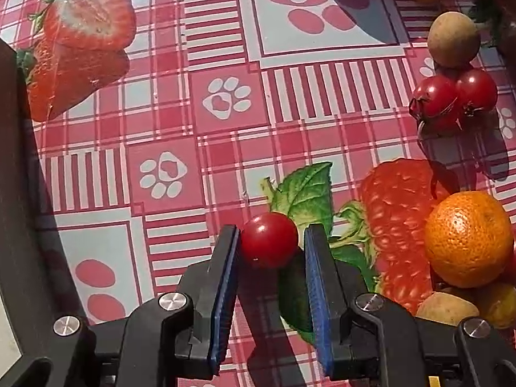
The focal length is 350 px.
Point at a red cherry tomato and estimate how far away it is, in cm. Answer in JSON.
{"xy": [268, 237], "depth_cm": 11.2}
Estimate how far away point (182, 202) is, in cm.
13.0
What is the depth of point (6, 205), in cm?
10.1
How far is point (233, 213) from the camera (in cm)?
12.9
